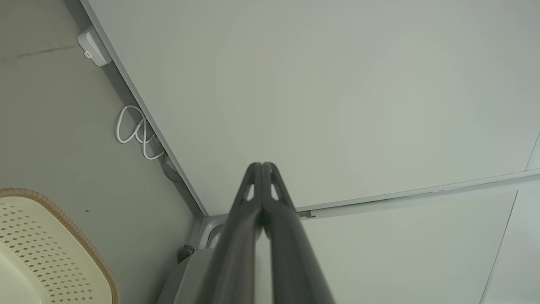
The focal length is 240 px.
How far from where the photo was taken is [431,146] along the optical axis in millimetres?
731

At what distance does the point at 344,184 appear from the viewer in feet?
2.74

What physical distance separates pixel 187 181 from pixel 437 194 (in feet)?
2.95

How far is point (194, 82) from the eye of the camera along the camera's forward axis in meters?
0.66

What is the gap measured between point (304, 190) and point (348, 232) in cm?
28.8

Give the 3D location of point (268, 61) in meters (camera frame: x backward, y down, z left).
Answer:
(-0.621, -0.241, 0.005)

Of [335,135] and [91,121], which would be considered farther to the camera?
[335,135]

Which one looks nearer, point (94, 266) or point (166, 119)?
point (94, 266)

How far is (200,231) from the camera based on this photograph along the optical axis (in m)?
0.92

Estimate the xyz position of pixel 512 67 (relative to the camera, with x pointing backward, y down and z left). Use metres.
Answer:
(-0.584, -0.221, -0.635)

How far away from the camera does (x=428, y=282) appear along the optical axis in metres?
1.09

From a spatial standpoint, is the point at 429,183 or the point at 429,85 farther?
the point at 429,183

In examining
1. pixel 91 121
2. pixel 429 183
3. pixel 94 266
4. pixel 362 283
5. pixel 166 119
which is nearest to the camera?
pixel 94 266

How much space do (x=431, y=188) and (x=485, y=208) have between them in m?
0.23

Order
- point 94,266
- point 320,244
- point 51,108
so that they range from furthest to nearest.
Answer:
point 320,244 → point 51,108 → point 94,266

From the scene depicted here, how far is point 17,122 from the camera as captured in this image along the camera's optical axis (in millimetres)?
430

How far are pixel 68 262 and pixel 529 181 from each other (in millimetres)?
1269

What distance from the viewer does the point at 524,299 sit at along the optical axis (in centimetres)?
113.1

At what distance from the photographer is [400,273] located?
107.4 cm

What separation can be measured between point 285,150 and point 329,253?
56.6cm

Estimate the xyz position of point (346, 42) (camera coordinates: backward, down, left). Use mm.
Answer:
(-586, -276, -193)

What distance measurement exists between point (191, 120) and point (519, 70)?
0.92m

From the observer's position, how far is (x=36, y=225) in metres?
0.34
